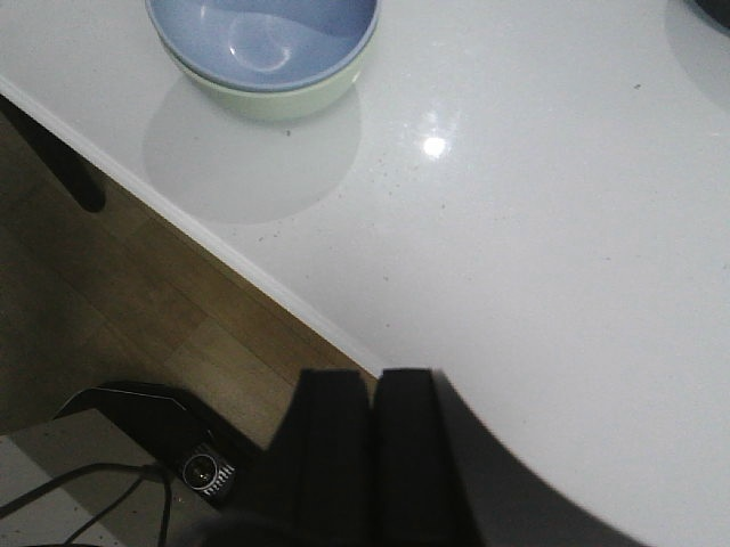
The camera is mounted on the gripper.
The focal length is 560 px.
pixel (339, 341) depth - 12.7 inches
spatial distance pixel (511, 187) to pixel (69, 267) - 42.0 inches
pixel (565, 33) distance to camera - 15.9 inches
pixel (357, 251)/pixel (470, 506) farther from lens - pixel (357, 251)
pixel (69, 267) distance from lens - 45.8 inches
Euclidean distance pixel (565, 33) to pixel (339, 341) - 10.8 inches
